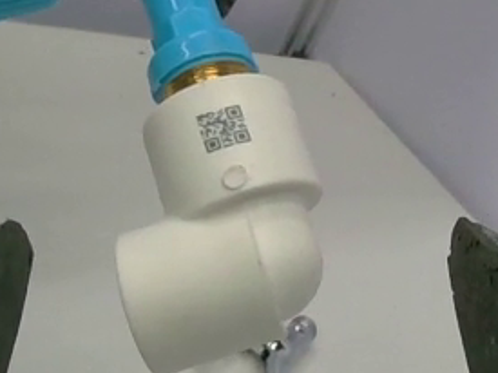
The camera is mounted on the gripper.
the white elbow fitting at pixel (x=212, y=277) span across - 4.7 centimeters
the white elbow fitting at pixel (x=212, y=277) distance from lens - 14.7 centimeters
